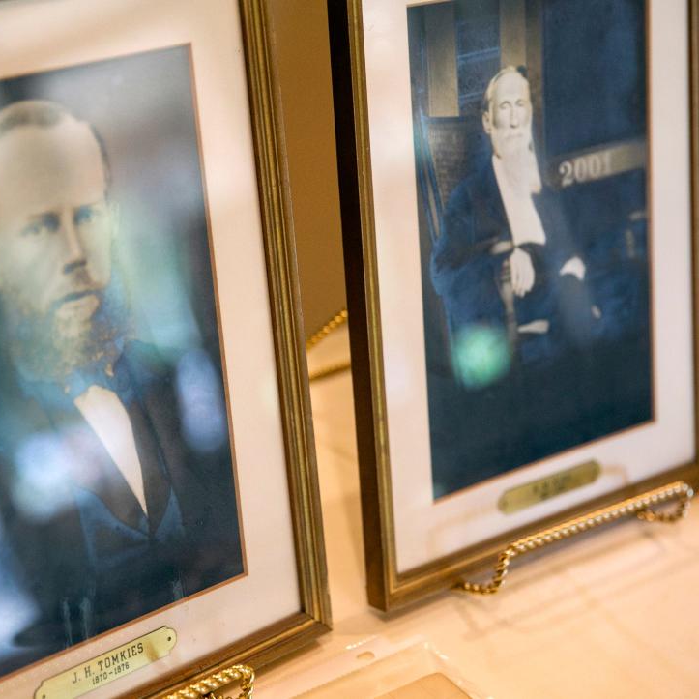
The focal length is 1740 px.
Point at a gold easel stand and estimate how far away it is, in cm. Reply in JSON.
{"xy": [586, 525], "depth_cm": 117.9}
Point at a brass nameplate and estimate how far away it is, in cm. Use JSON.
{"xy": [548, 487], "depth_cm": 118.2}
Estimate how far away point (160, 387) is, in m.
1.012
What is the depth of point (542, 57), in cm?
110.7
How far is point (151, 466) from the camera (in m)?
1.017
